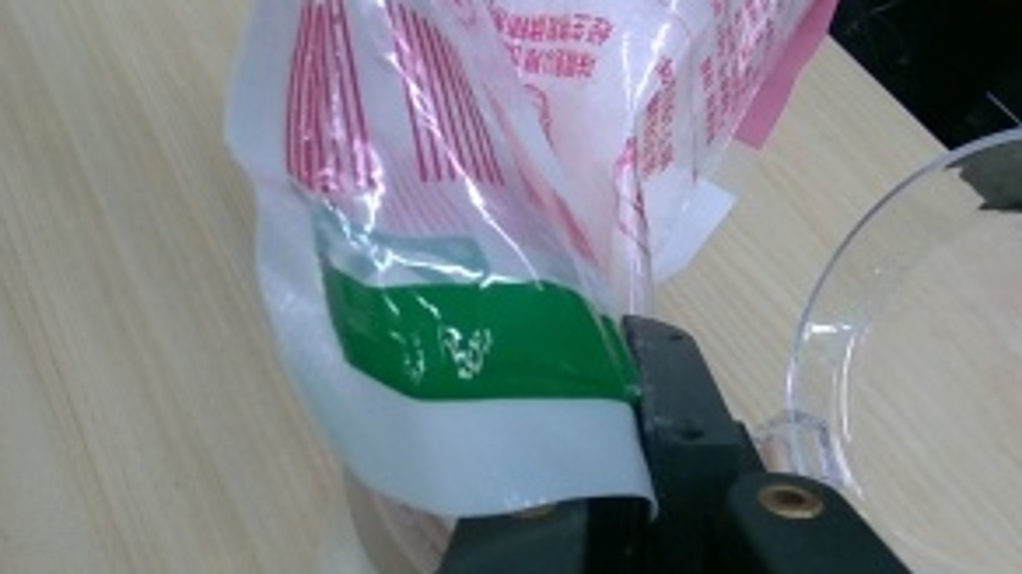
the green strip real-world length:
34 mm
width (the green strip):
13 mm
